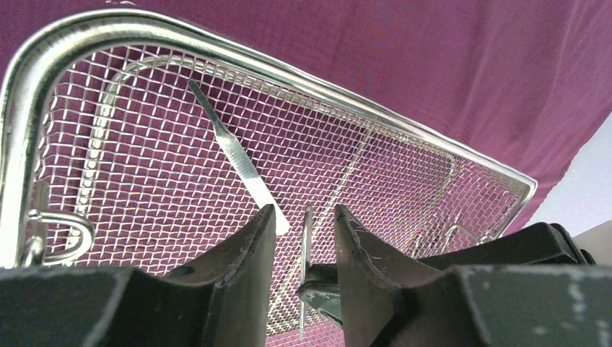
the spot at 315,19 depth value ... 15.6 centimeters
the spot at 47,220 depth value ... 7.9 centimeters
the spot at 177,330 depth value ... 4.4 centimeters
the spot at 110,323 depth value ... 3.0 centimeters
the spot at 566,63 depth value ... 32.6 centimeters
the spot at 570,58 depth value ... 32.5 centimeters
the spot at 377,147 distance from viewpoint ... 23.4 centimeters
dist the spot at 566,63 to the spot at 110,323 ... 43.8 centimeters
